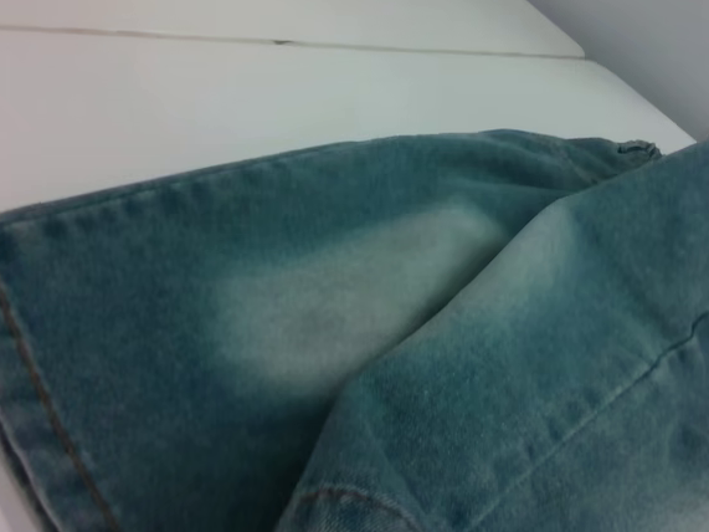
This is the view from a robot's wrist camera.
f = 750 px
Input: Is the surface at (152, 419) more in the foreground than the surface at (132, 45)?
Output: yep
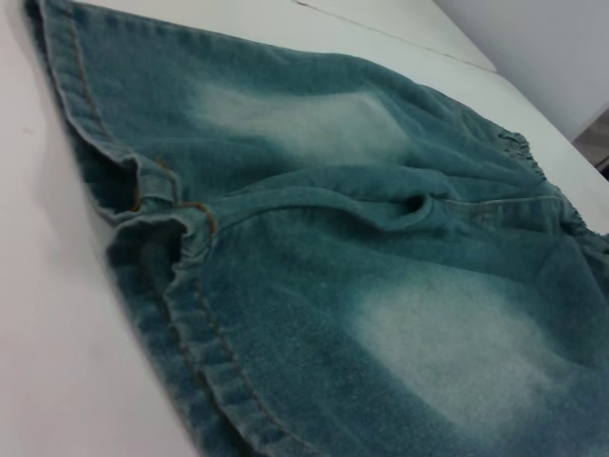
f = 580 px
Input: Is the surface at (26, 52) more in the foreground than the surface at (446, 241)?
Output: yep
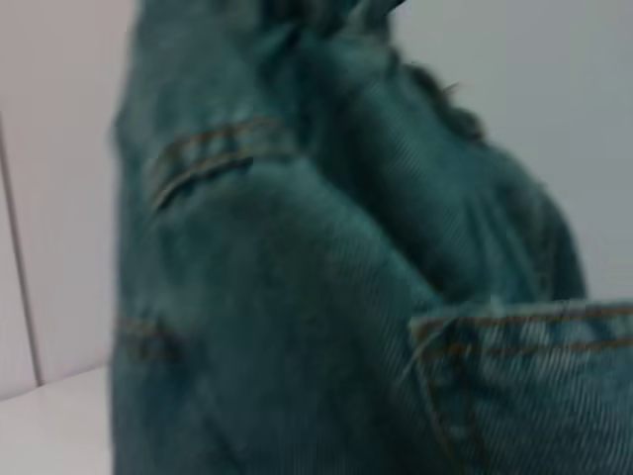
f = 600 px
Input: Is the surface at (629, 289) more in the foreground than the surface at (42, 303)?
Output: yep
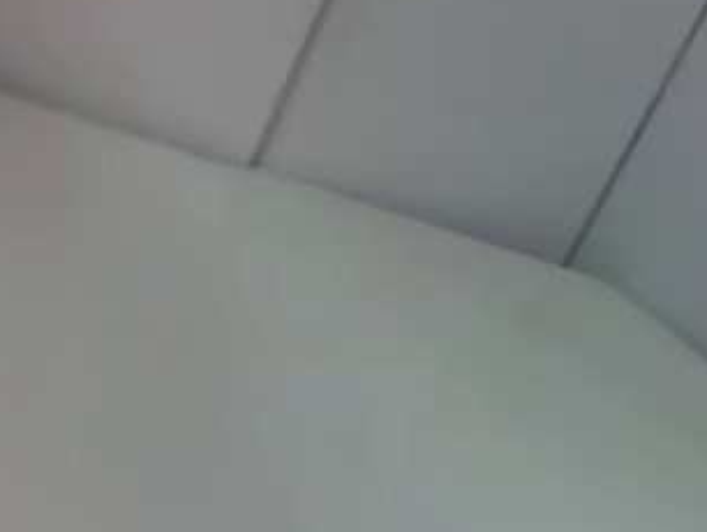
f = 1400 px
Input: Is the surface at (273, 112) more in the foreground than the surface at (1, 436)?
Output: nope
